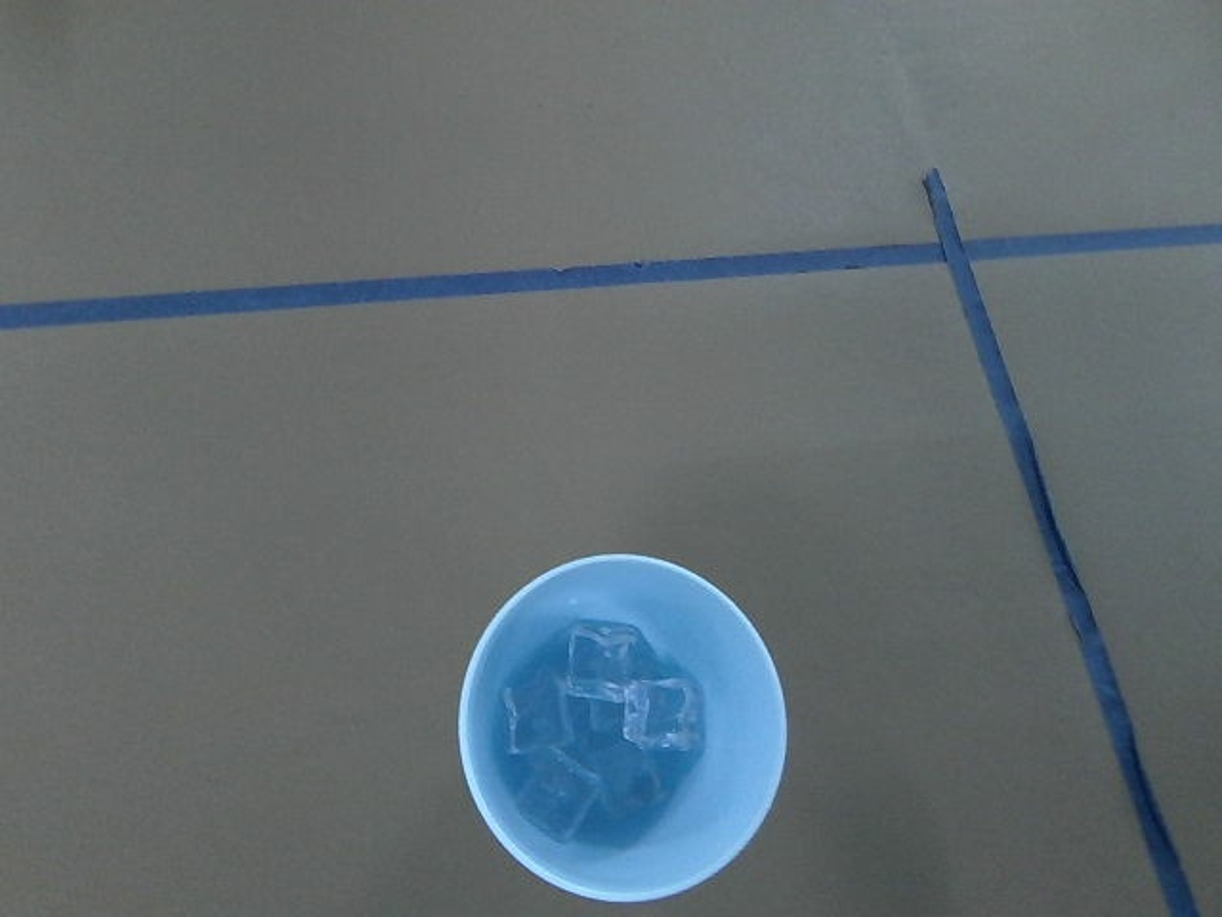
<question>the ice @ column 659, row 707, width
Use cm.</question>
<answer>Roughly 2.2 centimetres.</answer>
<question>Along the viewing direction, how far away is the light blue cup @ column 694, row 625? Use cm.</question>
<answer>Roughly 24.2 centimetres.</answer>
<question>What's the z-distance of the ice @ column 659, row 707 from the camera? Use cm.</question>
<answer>Roughly 26.3 centimetres.</answer>
